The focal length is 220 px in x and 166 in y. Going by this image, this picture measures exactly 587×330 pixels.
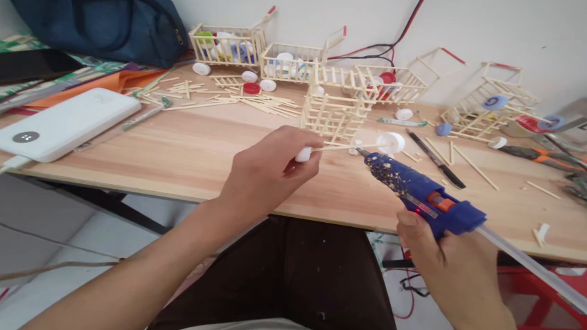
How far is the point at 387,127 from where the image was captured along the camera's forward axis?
1.339 ft

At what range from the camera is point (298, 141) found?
176 mm

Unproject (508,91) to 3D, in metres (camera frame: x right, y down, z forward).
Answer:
(0.363, -0.163, 0.329)

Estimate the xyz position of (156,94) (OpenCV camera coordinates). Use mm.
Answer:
(-234, -160, 368)

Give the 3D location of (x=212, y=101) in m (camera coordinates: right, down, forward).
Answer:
(-0.143, -0.152, 0.379)

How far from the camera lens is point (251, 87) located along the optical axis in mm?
414

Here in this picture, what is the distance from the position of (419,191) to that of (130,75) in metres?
0.45

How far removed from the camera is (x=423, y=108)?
1.546ft

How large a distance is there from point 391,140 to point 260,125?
0.21 m

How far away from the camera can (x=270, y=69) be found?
0.38m

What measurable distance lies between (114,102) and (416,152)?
48.8cm

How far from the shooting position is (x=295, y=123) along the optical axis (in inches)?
15.02

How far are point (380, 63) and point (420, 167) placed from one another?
11.44 inches

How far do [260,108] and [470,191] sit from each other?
15.40 inches

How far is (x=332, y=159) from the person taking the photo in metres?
0.34

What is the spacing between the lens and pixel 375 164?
0.648ft

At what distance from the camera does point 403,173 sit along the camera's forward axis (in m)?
0.18
